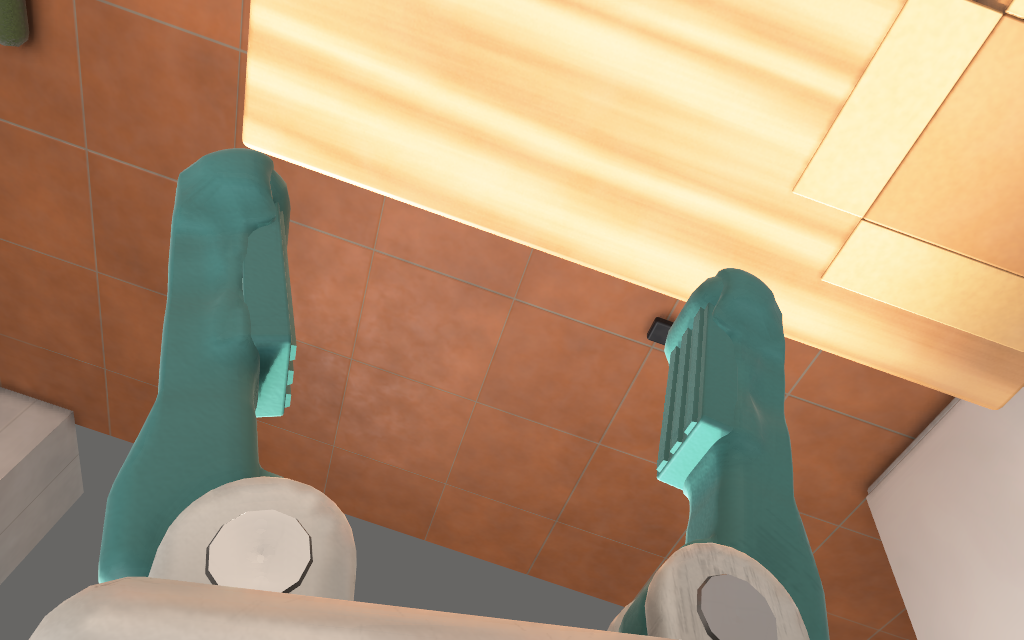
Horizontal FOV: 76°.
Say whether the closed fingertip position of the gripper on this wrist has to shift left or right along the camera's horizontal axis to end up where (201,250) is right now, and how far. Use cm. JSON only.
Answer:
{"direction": "left", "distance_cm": 4.0}

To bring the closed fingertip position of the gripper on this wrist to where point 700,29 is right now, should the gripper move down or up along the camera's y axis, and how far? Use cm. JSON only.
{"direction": "up", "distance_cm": 15.9}

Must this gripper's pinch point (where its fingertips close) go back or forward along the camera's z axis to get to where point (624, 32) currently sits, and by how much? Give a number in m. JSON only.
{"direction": "forward", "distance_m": 0.273}

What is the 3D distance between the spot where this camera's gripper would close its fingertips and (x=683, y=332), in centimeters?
3.7

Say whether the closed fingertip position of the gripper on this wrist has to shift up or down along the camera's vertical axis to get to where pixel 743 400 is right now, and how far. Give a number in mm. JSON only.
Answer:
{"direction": "down", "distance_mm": 23}

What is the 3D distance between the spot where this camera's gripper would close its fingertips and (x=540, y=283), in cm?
119.8

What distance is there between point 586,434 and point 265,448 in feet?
2.764

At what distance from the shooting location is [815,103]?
1.313 feet

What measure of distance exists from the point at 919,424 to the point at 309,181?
4.330 ft

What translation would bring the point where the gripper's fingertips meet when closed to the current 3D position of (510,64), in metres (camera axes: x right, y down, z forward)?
(0.002, -0.149, 0.294)

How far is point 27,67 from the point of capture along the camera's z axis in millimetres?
1236

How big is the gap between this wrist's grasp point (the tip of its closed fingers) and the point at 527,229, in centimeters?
35.9

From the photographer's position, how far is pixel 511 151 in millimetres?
447

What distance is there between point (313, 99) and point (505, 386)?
107.9 cm

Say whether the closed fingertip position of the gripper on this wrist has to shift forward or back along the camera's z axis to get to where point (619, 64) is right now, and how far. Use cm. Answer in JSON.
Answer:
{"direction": "forward", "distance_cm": 28.3}

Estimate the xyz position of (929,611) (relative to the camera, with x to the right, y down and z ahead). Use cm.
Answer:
(74.3, 51.9, 117.8)

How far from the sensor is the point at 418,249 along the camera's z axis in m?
1.319

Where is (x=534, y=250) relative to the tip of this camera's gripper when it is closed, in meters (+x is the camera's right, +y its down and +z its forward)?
(0.046, -0.123, 1.156)

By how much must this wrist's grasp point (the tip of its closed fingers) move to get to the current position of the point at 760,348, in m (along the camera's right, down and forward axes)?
(0.045, 0.016, -0.011)

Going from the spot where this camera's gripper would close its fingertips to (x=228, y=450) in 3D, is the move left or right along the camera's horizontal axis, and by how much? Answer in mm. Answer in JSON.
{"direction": "left", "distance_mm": 27}
